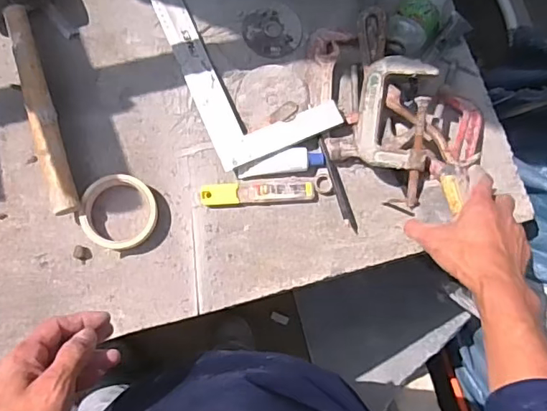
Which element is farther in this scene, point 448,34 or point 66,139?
point 448,34

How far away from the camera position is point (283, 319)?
1434 mm

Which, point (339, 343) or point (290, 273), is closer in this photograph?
point (290, 273)

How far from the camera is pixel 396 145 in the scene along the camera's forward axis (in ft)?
2.134

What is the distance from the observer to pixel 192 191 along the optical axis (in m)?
0.670

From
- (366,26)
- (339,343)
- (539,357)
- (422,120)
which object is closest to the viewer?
(539,357)

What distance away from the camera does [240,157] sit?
659 mm

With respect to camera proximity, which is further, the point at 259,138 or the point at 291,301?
the point at 291,301

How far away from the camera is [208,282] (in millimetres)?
652

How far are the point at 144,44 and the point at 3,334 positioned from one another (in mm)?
419

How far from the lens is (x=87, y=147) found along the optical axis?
660 mm

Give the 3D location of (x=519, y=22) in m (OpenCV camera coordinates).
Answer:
(0.637, -0.475, 1.337)

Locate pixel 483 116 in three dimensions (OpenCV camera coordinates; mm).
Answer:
(295, -125, 727)

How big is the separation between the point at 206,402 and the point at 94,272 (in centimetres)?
30.4

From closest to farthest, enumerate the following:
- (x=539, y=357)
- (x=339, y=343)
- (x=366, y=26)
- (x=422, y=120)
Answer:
(x=539, y=357), (x=422, y=120), (x=366, y=26), (x=339, y=343)

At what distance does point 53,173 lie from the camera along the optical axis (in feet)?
2.013

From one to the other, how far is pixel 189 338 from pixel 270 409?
1039 millimetres

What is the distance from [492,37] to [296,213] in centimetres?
102.9

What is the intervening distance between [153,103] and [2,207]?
0.237m

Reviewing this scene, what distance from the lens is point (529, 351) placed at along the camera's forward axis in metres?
0.448

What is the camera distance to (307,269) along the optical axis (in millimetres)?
670

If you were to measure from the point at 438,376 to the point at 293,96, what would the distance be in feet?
2.790

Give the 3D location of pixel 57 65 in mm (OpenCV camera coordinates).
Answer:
(-294, -190, 676)
